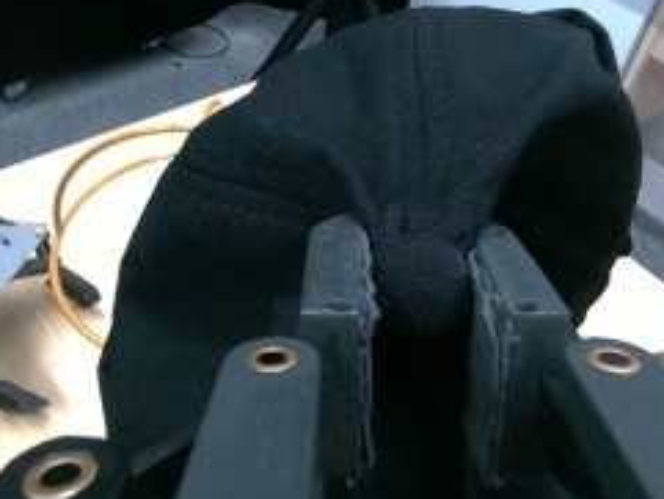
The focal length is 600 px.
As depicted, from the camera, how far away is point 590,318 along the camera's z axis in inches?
21.00

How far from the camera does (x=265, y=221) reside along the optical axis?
0.127 metres

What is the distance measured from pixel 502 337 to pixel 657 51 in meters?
1.578

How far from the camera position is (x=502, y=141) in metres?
0.117

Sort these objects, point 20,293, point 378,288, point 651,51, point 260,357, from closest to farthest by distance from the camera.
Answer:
1. point 260,357
2. point 378,288
3. point 20,293
4. point 651,51

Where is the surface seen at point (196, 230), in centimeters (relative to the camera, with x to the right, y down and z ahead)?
(-2.9, -0.4, 13.2)

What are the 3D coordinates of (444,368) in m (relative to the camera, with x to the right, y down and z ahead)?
(0.020, 0.021, 0.104)

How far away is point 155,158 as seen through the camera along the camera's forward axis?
24.95 inches

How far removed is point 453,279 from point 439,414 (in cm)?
2.7

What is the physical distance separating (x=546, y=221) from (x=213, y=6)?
1.716 metres

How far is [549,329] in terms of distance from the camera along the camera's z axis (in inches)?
3.11

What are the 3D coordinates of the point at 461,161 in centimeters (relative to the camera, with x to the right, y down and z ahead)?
(2.5, -1.7, 11.5)

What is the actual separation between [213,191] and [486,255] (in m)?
0.063

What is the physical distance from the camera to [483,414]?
0.293 ft

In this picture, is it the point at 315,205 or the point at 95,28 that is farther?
the point at 95,28

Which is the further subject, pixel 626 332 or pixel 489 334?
pixel 626 332

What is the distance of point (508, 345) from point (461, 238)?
0.029 meters

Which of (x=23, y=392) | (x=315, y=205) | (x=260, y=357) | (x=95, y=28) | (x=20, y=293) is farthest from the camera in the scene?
(x=95, y=28)

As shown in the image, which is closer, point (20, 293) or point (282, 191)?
point (282, 191)

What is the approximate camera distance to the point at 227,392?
67 mm

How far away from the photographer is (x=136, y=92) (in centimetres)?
167.6

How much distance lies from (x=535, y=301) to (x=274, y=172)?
0.207ft

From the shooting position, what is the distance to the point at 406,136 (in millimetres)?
121
